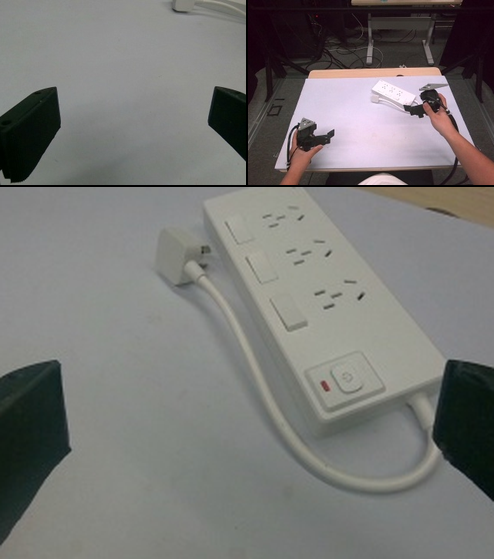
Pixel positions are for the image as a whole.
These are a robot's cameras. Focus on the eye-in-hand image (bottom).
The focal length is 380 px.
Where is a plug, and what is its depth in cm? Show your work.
Pixel: (178, 252)
Edge pixels: (164, 277), (190, 234)
Span in pixels = sqrt((190 - 164)**2 + (277 - 234)**2) = 50 px
Physical span ~ 4.0 cm
Depth = focal length * physical span / span in pixels = 380 * 4.0 / 50 = 30.4 cm
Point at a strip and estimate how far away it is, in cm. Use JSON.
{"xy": [319, 304], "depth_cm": 25.0}
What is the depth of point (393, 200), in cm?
33.4
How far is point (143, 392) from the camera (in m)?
0.255
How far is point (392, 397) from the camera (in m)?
0.213
